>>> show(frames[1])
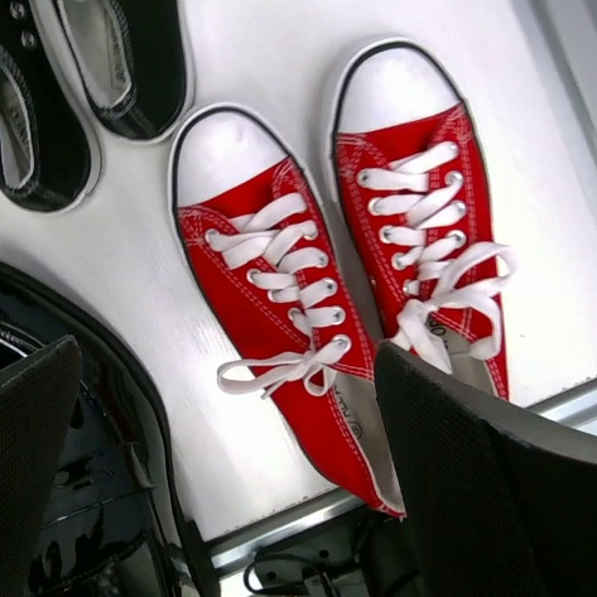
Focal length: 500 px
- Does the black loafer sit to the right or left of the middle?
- left
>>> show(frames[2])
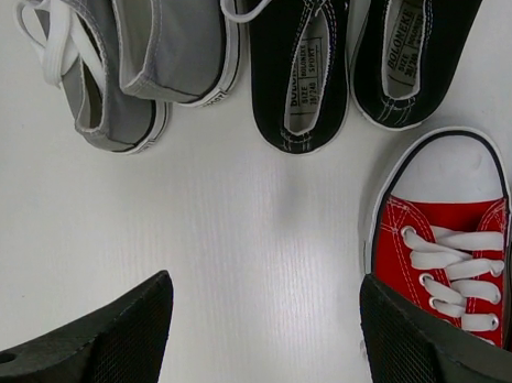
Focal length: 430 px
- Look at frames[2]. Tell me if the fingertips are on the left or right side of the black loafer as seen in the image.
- left
